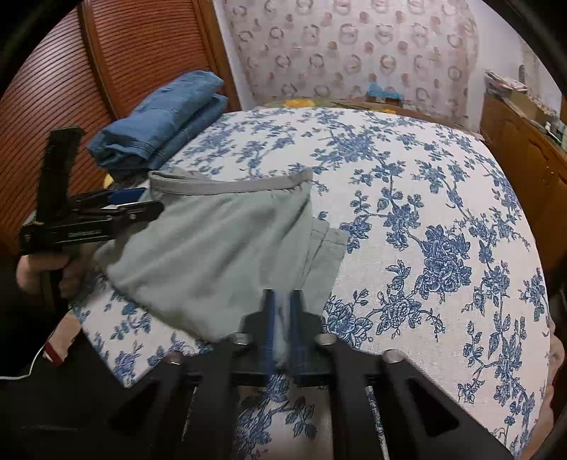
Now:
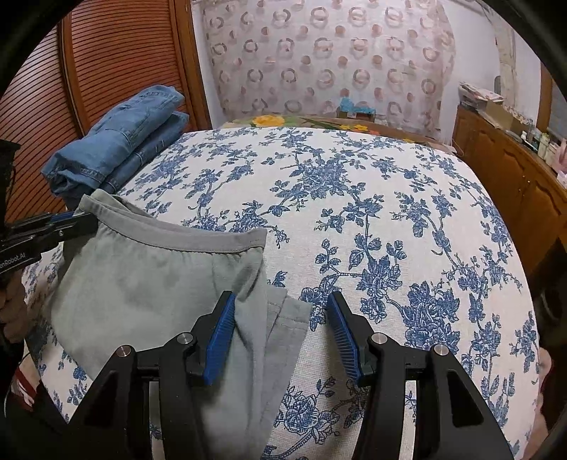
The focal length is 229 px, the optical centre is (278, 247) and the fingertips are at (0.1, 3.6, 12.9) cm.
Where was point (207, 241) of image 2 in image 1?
[264, 183]
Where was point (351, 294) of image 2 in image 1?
[378, 229]
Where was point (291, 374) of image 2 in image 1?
[332, 285]
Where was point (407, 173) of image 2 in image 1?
[427, 146]
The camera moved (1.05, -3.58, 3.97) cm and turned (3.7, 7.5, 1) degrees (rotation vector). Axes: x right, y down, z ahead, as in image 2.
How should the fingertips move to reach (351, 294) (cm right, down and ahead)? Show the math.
Same point in image 1: (378, 229)
Lens distortion: too large to triangulate
Depth: about 14.4 cm
Right of the camera: about 4.8 cm
Down from the camera: about 3.1 cm
Offset = (right, down, depth) - fingertips = (4.8, 3.1, 14.4) - (0.1, 3.6, 12.9) = (4.7, -0.5, 1.5) cm
Between the fingers? no
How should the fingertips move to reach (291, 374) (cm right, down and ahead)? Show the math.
Same point in image 1: (332, 285)
Lens distortion: too large to triangulate
Depth: about 11.3 cm
Right of the camera: about 0.7 cm
Down from the camera: about 7.1 cm
Offset = (right, down, depth) - fingertips = (0.7, 7.1, 11.3) - (0.1, 3.6, 12.9) = (0.6, 3.5, -1.6) cm
Between the fingers? no
